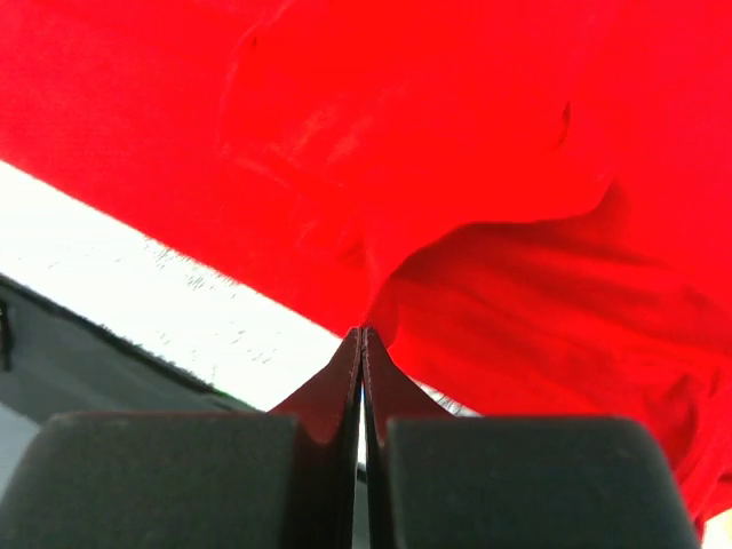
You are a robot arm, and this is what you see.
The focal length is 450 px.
What's the depth to the point at x=356, y=18? Tell me briefly.

About 175 mm.

What's the depth to the point at x=665, y=367? Tell me briefly.

About 158 mm.

What's the depth to the point at x=572, y=199? Tell me briefly.

About 153 mm.

What's the depth to the point at x=79, y=224? Tell me briefly.

About 302 mm.

What's the depth to the point at x=710, y=485? Tell me briefly.

About 153 mm.

What's the depth to the point at x=162, y=142? Tell me briefly.

About 246 mm.

